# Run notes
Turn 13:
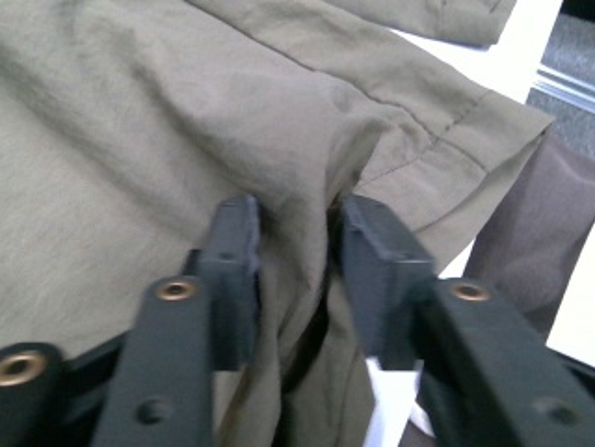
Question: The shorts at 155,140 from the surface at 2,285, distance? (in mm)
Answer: Roughly 61mm.

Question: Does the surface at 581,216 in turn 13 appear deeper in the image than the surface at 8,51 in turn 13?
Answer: Yes.

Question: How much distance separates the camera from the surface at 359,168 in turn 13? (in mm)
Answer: Roughly 131mm.

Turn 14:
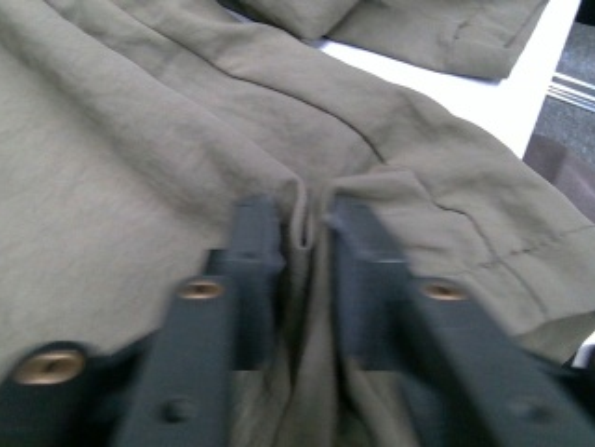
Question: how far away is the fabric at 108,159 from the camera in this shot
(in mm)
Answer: Roughly 120mm.

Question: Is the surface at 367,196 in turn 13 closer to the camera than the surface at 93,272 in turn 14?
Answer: No.

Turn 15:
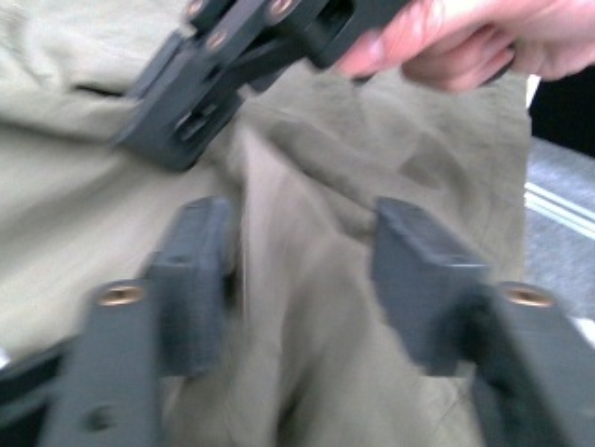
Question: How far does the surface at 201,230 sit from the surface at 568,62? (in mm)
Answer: Roughly 143mm.

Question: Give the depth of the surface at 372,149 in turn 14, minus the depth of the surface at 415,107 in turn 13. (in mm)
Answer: -20mm.

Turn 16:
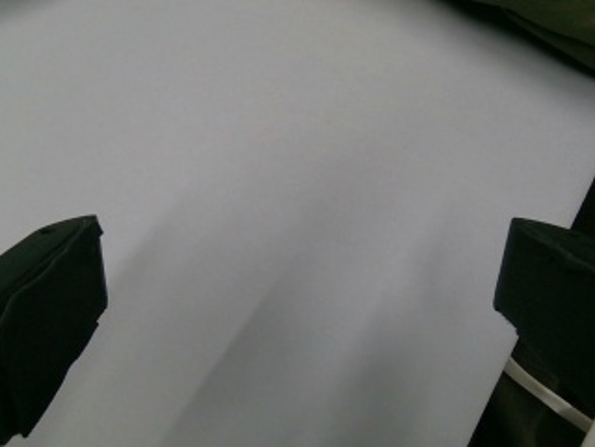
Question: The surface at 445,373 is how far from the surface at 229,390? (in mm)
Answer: Roughly 73mm.

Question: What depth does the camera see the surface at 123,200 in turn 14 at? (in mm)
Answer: Roughly 111mm.

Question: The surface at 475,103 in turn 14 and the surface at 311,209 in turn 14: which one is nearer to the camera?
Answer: The surface at 311,209 in turn 14.

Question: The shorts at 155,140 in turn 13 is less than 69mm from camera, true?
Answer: No.

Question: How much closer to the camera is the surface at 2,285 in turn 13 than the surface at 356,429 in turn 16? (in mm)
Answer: 27mm.

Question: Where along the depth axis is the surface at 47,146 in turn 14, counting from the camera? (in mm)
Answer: Roughly 123mm.

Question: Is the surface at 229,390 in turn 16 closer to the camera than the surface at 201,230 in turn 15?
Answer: No.

